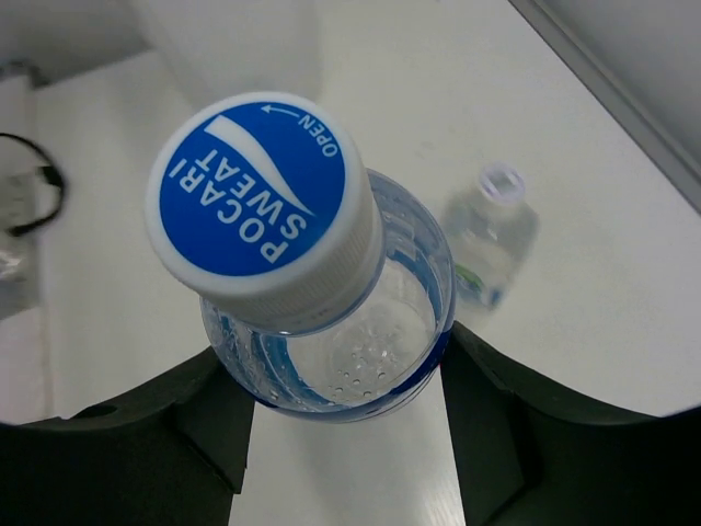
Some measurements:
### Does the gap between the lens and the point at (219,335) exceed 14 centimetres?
nope

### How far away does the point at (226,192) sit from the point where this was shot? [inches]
around 2.9 inches

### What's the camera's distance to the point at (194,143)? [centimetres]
around 7.8 centimetres

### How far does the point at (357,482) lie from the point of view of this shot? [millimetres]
around 375 millimetres

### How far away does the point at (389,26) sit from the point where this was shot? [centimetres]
around 62.0 centimetres

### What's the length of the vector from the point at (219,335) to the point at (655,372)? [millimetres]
around 424 millimetres

